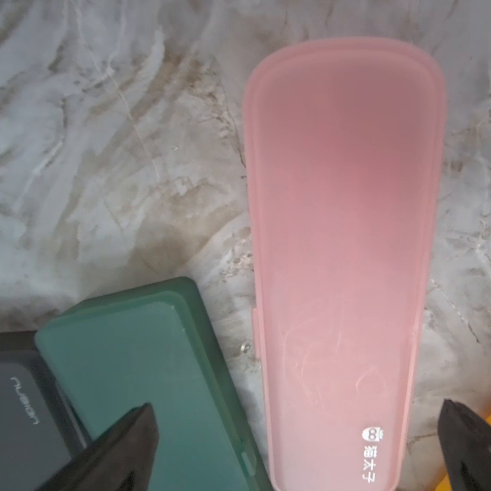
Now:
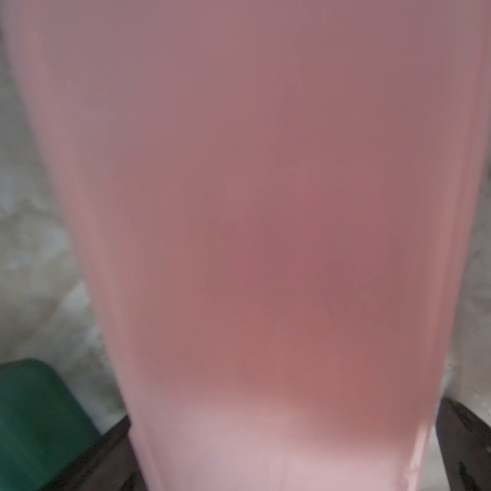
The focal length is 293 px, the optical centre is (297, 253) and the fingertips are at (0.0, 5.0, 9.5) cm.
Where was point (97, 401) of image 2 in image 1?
[217, 307]
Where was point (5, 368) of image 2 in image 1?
[170, 281]
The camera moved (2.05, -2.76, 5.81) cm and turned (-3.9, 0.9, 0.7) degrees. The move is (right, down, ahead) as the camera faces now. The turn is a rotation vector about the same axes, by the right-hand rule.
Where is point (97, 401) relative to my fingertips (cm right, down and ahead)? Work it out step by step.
Same point in image 1: (217, 307)
Lens distortion: small
With the camera's turn undone = (217, 307) rotated by (3.9, -0.9, -0.7) degrees = (213, 288)
Parallax in x = 213 - 97 = 116 px
Pixels from centre = 213 - 297 = -84 px
Depth = (focal length * move right - pixels from centre * move ahead) / parallax = (293 * 2.05 - (-84) * 5.81) / 116 = (600.65 - (-488.04)) / 116 = 1088.69 / 116 = 9.4 cm
Right of the camera ~ -6.4 cm
Down from the camera ~ 4.4 cm
Offset = (right, down, depth) - fingertips = (-6.4, 4.4, 9.4) - (0.0, 5.0, 9.5) = (-6.4, -0.6, -0.1) cm
Between the fingers? no
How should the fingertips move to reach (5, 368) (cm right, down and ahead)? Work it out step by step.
Same point in image 1: (170, 281)
Lens distortion: small
With the camera's turn undone = (170, 281) rotated by (3.9, -0.9, -0.7) degrees = (165, 263)
Parallax in x = 165 - 5 = 160 px
Pixels from centre = 165 - 297 = -132 px
Depth = (focal length * move right - pixels from centre * move ahead) / parallax = (293 * 2.05 - (-132) * 5.81) / 160 = (600.65 - (-766.92)) / 160 = 1367.57 / 160 = 8.5 cm
Right of the camera ~ -8.5 cm
Down from the camera ~ 3.1 cm
Offset = (right, down, depth) - fingertips = (-8.5, 3.1, 8.5) - (0.0, 5.0, 9.5) = (-8.5, -1.9, -1.0) cm
Between the fingers? no
